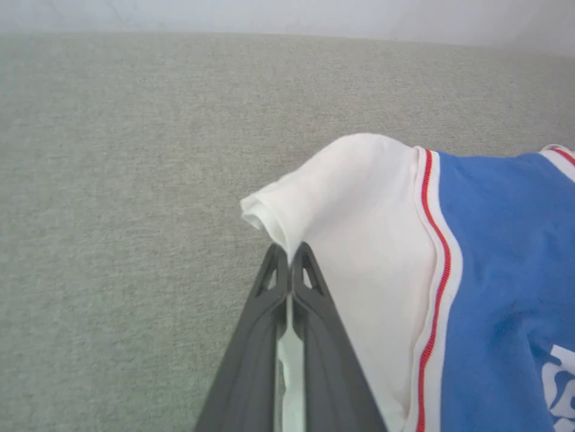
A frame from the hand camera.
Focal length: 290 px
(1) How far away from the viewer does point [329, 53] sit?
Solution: About 270 millimetres.
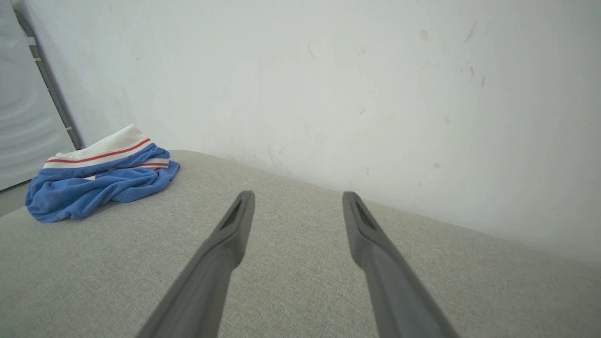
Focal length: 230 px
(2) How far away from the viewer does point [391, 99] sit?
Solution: About 409 millimetres.
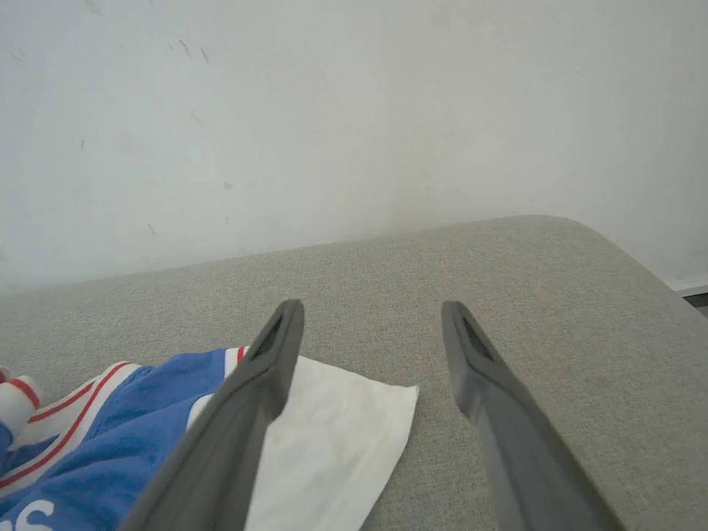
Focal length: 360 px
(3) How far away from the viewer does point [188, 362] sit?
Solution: About 256 millimetres.
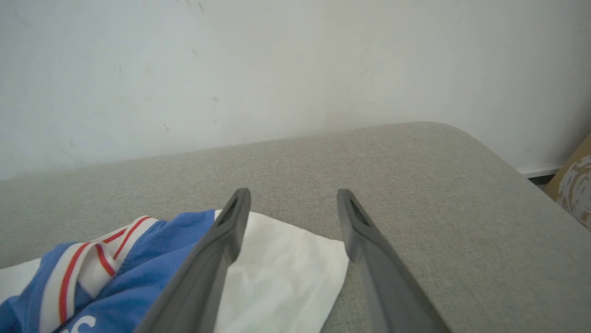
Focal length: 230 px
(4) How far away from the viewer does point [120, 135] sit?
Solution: About 486 millimetres.
